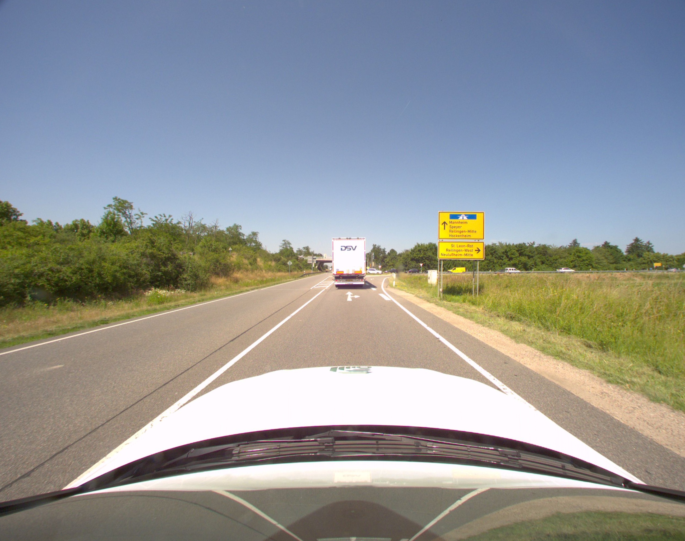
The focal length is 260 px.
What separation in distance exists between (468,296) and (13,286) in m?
18.4

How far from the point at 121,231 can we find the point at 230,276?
40.8ft

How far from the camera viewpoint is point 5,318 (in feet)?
27.4

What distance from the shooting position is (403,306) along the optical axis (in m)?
10.4

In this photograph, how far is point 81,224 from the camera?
5813 centimetres

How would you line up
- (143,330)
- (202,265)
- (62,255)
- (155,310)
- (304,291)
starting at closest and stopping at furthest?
1. (143,330)
2. (155,310)
3. (62,255)
4. (304,291)
5. (202,265)

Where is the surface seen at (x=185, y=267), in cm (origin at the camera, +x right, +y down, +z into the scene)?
(-1241, -9, 1968)

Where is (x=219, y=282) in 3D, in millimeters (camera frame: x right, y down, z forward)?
(-12130, 1298, 24372)

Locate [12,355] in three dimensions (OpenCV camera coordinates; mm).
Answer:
(-6334, 1611, 4841)

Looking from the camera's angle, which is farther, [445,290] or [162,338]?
[445,290]

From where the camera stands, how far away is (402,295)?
14.8 meters

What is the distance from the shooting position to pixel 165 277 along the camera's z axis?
17.8 metres

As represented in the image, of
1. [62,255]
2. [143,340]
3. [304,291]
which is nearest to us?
[143,340]

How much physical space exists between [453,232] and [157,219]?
51787 millimetres

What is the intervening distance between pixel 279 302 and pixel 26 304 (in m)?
9.53

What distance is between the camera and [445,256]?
1282 centimetres

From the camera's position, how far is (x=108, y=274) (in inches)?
492

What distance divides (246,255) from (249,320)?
38.3m

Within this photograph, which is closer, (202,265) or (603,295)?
(603,295)

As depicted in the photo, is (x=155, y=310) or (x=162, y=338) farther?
(x=155, y=310)

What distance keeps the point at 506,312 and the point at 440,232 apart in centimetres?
549

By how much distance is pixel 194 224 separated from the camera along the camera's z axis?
5080cm

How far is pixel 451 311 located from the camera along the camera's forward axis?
9.62m
